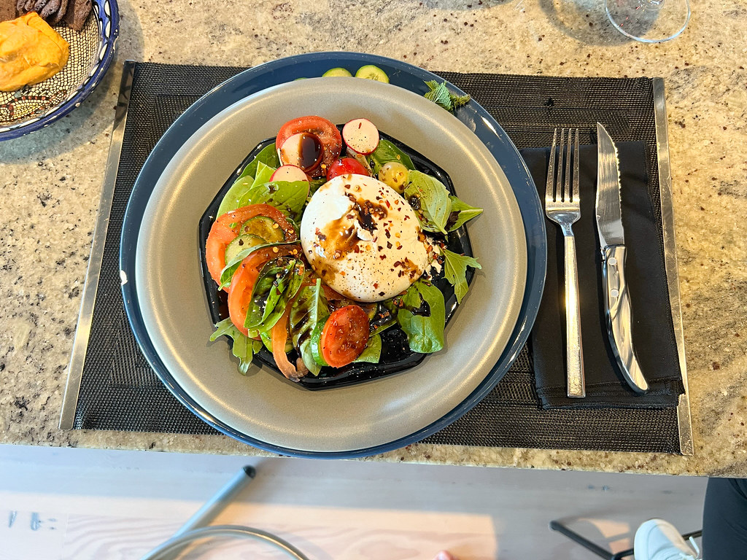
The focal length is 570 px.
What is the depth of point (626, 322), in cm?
41.7
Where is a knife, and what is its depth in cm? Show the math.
Pixel: (616, 261)
Endpoints: (597, 122), (635, 391)
Size in the image = sqrt((635 - 597)**2 + (391 - 122)**2) = 272 px
Real size ~ 20.5 cm
Distance = focal length * real size / size in the image = 570 * 20.5 / 272 = 43.0 cm
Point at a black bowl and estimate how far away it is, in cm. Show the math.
Pixel: (389, 337)
Endpoints: (203, 262), (452, 312)
Size in the image = sqrt((452 - 203)**2 + (312 - 262)**2) = 254 px
Real size ~ 18.1 cm
Distance = focal length * real size / size in the image = 570 * 18.1 / 254 = 40.6 cm
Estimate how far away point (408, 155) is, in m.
0.433
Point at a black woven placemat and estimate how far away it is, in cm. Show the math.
Pixel: (508, 403)
Endpoints: (100, 286), (656, 206)
Size in the image = sqrt((656 - 100)**2 + (286 - 206)**2) = 562 px
Real size ~ 43.8 cm
Distance = focal length * real size / size in the image = 570 * 43.8 / 562 = 44.4 cm
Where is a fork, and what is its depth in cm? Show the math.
Pixel: (564, 218)
Endpoints: (560, 130), (578, 397)
Size in the image = sqrt((578 - 560)**2 + (397 - 130)**2) = 268 px
Real size ~ 20.7 cm
Distance = focal length * real size / size in the image = 570 * 20.7 / 268 = 44.0 cm
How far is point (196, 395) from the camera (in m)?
0.391
